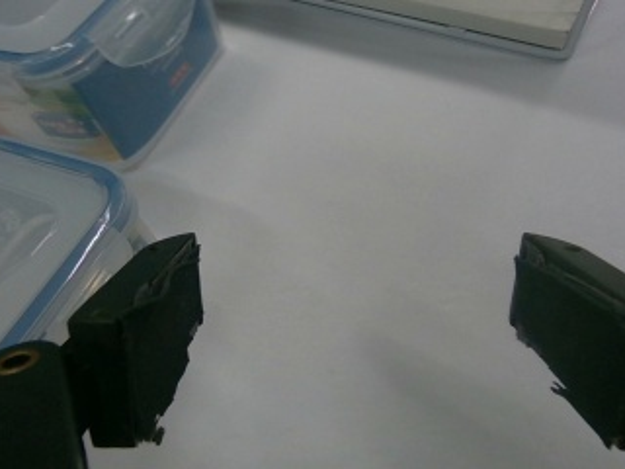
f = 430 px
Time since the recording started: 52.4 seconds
<question>From the point at (458, 73), how far is the large box at (73, 67)? (in millimetres) Number only.</question>
<answer>183</answer>
<question>Determine whether the point at (471, 79) is positioned at a distance of less than 130 mm from the camera.</question>
<answer>No</answer>
<question>From where this photo was taken, how far away is the large box at (73, 67)? (in millimetres) Number only.</question>
<answer>173</answer>
<question>Of the point at (299, 333) and the point at (458, 73), which has the smaller depth?</question>
<answer>point at (299, 333)</answer>
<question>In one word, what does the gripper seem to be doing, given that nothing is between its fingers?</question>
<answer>Reaching</answer>
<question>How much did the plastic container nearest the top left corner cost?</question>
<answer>The photo doesn't show what it cost, so I can't tell.</answer>
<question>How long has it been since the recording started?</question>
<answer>52.4 seconds</answer>
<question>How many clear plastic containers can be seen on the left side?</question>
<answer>There are two clear plastic containers on the left.</answer>
